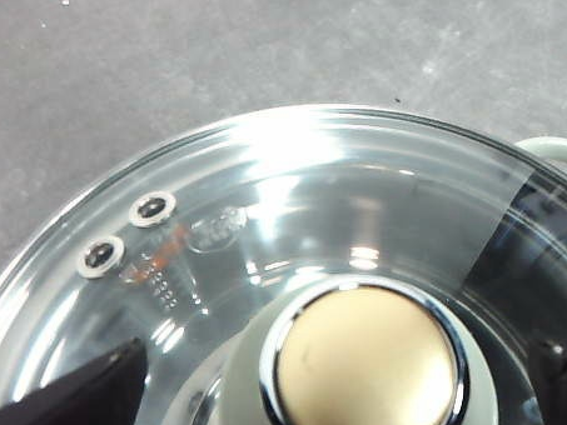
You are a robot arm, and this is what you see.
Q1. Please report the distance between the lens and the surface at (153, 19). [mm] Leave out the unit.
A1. 459

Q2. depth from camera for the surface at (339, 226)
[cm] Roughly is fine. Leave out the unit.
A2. 24

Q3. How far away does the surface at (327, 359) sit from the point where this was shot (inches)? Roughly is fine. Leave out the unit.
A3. 5

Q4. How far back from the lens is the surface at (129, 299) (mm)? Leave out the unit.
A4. 218

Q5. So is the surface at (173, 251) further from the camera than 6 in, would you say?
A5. Yes.

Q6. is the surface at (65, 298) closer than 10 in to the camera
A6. Yes.

